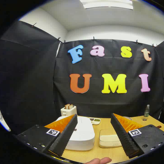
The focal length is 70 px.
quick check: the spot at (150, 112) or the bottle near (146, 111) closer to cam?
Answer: the bottle near (146, 111)
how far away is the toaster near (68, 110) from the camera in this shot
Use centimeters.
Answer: approx. 67.0 centimeters
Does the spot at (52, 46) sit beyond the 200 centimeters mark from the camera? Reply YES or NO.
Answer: NO
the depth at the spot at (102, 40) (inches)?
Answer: approx. 37.8 inches
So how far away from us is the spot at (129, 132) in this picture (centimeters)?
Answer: approx. 5.0 centimeters
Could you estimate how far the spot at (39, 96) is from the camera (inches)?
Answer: approx. 32.2 inches
